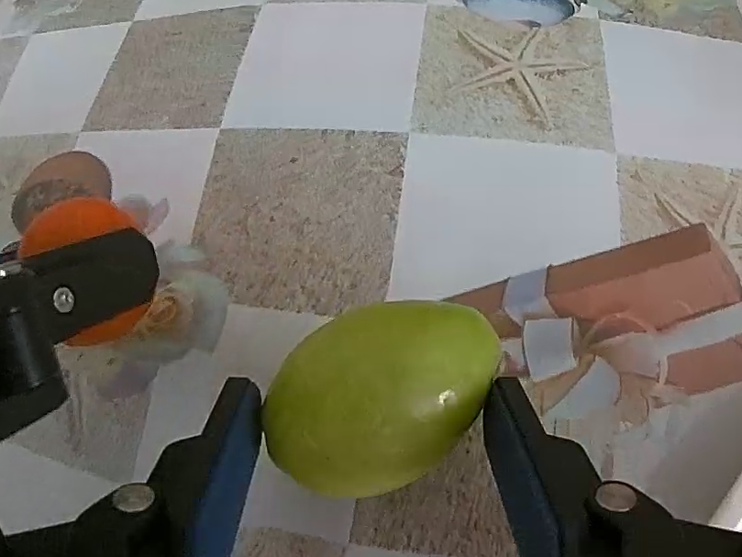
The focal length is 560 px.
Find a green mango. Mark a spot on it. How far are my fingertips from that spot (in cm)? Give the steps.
Where the fingertips would meet: pixel (371, 402), depth ≈ 12.9 cm
Green mango: pixel (382, 388), depth ≈ 10.6 cm
Ahead = object depth - fingertip depth = 10.6 - 12.9 = -2.3 cm
Right of the fingertips ≈ 0.2 cm
Down from the fingertips ≈ -0.9 cm
Straight-line distance = sqrt(ahead^2 + right^2 + down^2) = sqrt((-2.3)^2 + 0.2^2 + (-0.9)^2) = 2.5 cm
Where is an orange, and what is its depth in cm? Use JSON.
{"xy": [76, 218], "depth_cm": 13.3}
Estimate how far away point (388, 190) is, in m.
0.173
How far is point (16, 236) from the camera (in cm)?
19.3
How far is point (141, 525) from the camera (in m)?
0.070
